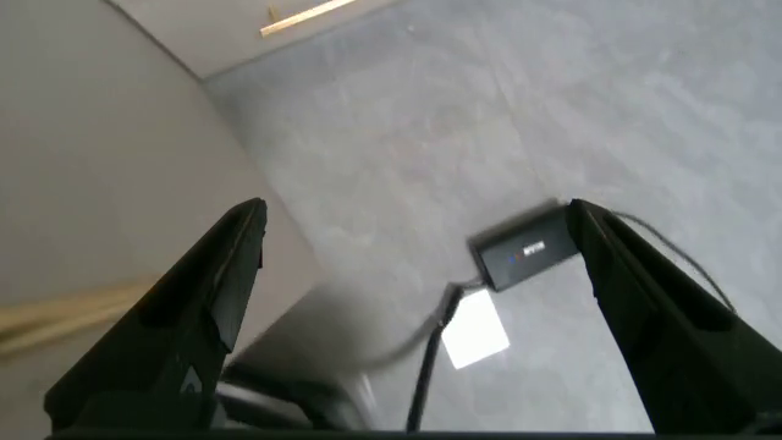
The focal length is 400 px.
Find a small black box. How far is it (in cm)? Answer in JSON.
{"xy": [517, 251], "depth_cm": 75.6}
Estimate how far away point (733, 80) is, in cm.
83.0
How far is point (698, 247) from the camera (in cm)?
80.4
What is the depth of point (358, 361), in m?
0.80
